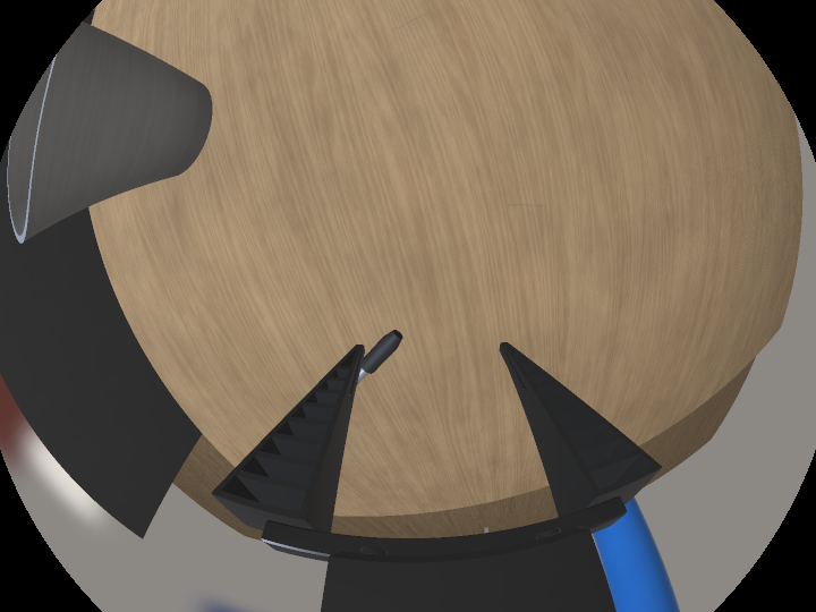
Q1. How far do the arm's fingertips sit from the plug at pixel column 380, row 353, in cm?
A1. Roughly 3.6 centimeters.

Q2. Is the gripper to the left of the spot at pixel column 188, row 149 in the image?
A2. Nope

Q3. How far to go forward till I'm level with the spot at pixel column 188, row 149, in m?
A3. Approximately 0.016 meters.

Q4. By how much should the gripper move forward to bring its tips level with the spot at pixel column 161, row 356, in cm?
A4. Approximately 3.0 centimeters.

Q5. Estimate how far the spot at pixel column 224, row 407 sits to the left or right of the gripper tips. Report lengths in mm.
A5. Roughly 168 millimeters left.

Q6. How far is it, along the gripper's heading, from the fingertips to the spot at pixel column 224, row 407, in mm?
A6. 30 millimeters ahead.

